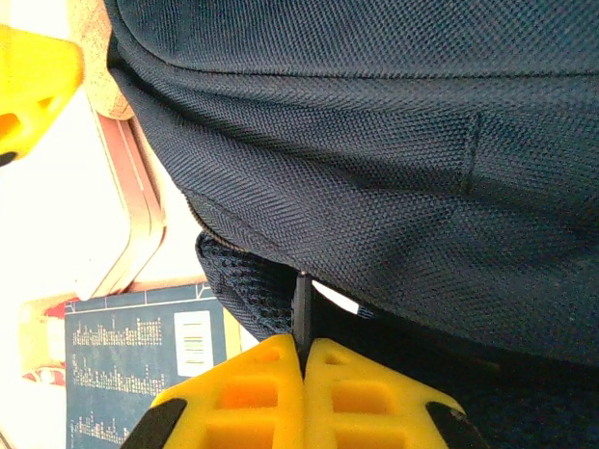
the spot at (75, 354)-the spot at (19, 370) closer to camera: spot at (75, 354)
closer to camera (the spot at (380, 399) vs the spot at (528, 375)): spot at (380, 399)
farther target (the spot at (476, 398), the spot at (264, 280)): spot at (264, 280)
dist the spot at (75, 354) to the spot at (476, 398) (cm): 28.5
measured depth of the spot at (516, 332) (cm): 8.0
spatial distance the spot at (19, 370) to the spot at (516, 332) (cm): 48.7
